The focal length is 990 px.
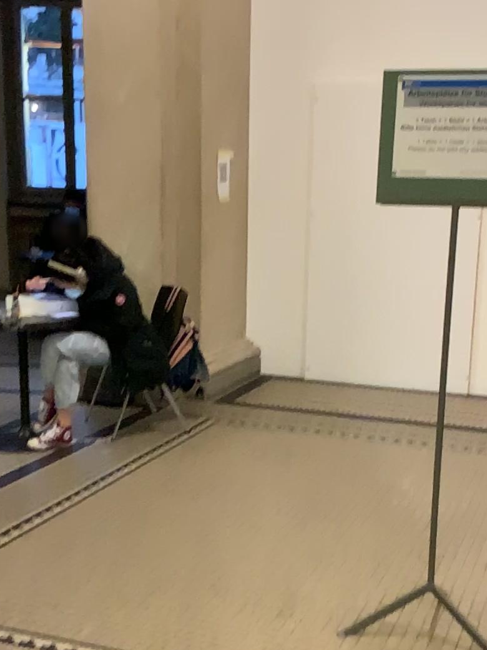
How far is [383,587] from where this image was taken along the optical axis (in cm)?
365

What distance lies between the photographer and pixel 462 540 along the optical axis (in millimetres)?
4136

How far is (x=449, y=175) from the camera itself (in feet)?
10.0

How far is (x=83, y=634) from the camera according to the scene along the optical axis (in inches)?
127

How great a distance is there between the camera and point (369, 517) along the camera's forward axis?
4.41 m

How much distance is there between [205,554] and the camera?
13.0 ft

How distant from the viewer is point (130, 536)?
13.6ft
